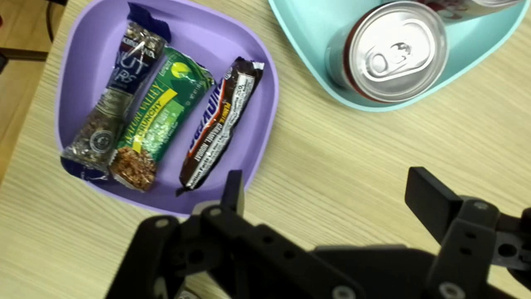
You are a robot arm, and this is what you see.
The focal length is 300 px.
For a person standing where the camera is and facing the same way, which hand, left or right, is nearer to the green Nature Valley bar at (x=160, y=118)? Left.
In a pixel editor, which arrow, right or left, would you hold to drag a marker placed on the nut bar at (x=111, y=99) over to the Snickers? Right.
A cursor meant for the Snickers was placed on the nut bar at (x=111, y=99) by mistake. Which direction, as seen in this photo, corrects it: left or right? Right.
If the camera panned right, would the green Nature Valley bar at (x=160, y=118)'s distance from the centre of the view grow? Yes.
